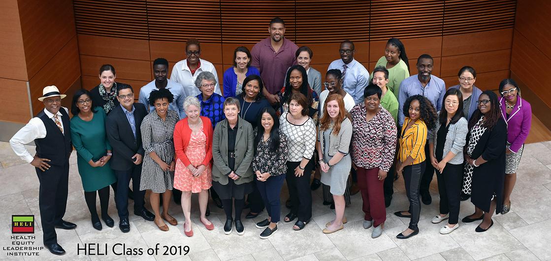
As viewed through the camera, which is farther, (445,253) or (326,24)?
(326,24)

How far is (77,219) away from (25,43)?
2.77 metres

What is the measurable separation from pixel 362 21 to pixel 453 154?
375 cm

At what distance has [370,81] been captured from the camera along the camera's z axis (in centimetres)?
723

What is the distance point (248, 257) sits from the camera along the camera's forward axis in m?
6.38

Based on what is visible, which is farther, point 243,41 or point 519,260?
point 243,41

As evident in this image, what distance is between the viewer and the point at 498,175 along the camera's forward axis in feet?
21.5

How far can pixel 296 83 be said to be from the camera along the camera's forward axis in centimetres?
671

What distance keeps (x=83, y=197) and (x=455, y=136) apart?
4.48 m

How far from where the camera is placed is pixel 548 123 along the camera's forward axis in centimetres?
929

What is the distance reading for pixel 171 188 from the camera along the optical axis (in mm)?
6773

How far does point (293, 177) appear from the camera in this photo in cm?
675

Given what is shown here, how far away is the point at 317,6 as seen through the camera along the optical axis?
9.45 metres

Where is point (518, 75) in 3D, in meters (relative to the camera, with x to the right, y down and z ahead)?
(3.98, -0.91, 10.05)

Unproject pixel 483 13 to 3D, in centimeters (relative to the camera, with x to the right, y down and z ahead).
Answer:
(334, -189, 984)

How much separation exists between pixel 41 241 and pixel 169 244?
139 centimetres

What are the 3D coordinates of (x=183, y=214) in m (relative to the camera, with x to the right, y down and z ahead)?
(-1.09, 1.00, 7.23)

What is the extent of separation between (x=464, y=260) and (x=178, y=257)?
116 inches

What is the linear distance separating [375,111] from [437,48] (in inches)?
161

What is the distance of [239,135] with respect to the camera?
636 cm

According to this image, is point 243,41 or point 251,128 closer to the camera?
point 251,128
